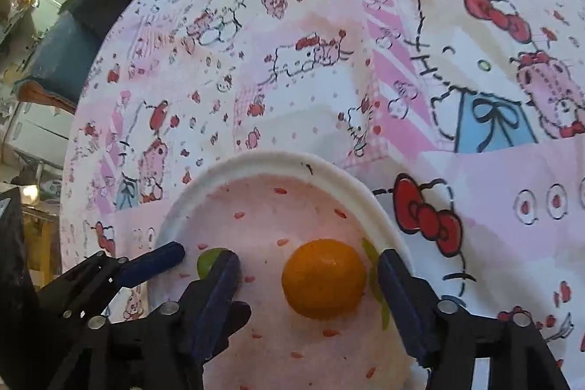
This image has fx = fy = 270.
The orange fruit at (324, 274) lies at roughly 12 cm from the camera.
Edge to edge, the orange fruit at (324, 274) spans 4 cm.
